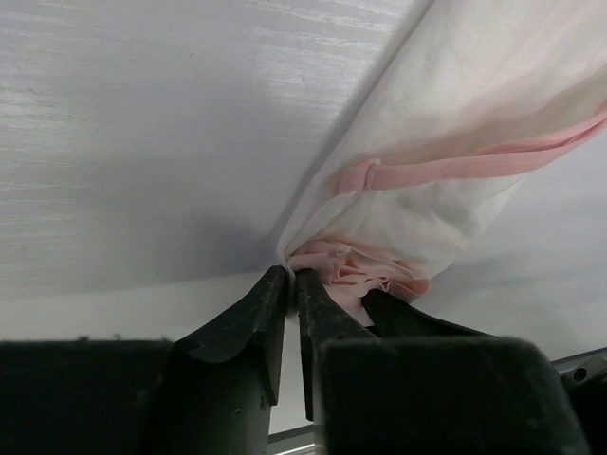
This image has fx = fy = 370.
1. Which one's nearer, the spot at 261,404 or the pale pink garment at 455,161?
the spot at 261,404
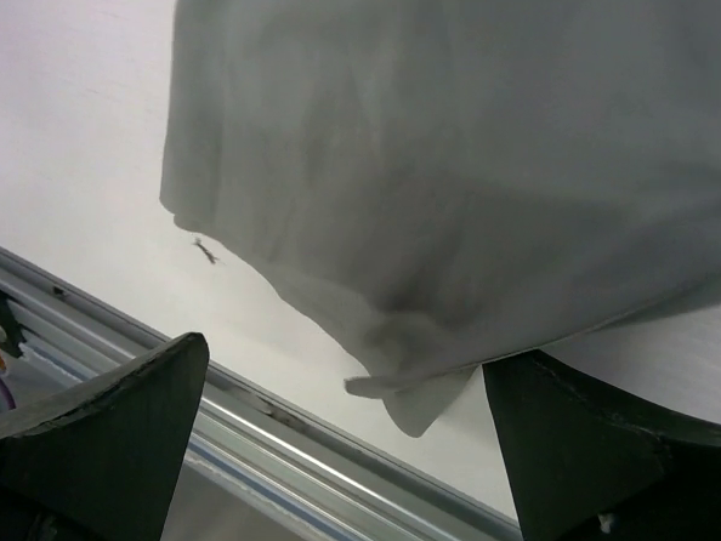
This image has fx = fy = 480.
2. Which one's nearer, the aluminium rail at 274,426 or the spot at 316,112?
the spot at 316,112
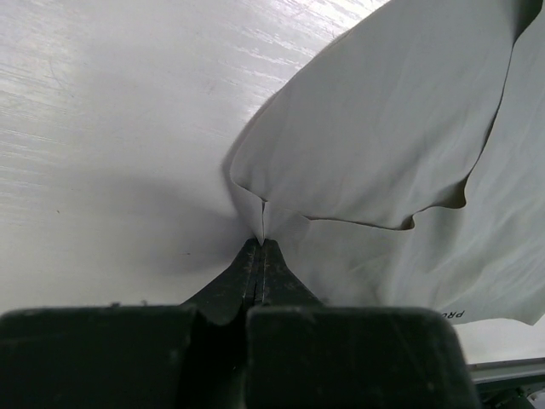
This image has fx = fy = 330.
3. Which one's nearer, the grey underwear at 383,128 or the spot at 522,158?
the grey underwear at 383,128
